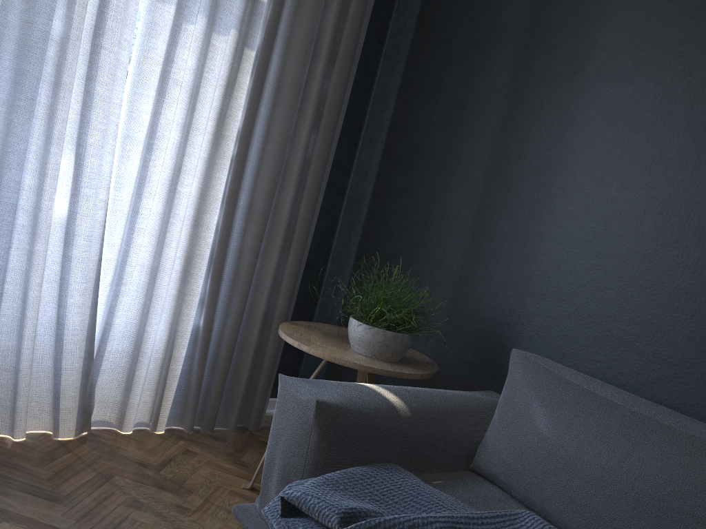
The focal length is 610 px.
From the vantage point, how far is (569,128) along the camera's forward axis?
2.11m

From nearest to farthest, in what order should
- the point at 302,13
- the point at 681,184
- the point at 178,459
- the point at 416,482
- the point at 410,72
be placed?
the point at 416,482, the point at 681,184, the point at 178,459, the point at 302,13, the point at 410,72

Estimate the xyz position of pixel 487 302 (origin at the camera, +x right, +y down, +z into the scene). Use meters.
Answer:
(0.50, 0.11, 2.27)

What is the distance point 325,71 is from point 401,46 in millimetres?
521

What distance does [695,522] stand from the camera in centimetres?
128

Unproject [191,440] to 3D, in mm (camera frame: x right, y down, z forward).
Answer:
(-665, 684, 2513)

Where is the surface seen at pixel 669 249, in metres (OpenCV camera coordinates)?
(0.92, -0.07, 1.79)

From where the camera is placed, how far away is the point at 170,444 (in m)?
2.42

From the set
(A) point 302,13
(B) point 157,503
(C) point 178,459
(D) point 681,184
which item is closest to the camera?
(D) point 681,184

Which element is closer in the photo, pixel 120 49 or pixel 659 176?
pixel 659 176

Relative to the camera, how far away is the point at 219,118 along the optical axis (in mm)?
2397

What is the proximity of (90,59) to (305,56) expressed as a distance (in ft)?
2.77

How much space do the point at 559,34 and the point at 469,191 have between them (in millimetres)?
646

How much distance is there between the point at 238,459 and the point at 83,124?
4.54 ft

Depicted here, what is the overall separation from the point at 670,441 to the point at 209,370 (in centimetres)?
182

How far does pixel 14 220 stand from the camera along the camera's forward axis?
2.02 metres

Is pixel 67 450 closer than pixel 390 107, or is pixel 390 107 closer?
pixel 67 450

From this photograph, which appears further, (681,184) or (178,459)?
(178,459)

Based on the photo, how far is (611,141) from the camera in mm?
1981

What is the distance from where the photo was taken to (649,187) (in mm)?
1859

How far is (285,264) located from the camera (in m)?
2.73

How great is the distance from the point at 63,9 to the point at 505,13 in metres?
1.61

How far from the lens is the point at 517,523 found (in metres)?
1.32
